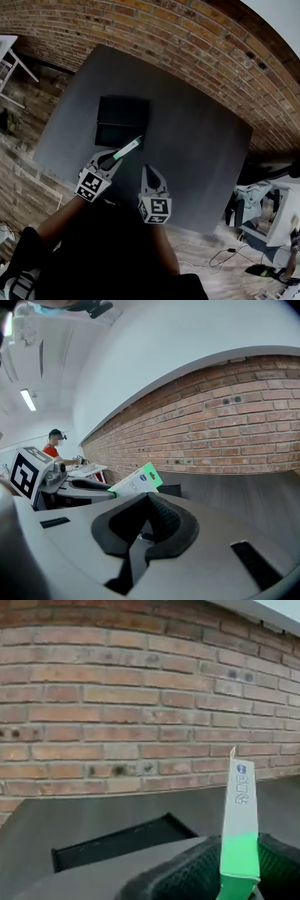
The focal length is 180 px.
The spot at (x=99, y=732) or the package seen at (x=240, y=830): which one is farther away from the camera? the spot at (x=99, y=732)
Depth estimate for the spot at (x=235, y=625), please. 555 mm
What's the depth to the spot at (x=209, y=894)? 81 mm
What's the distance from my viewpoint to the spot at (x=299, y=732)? 675 mm
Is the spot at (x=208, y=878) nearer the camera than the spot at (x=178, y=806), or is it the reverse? the spot at (x=208, y=878)
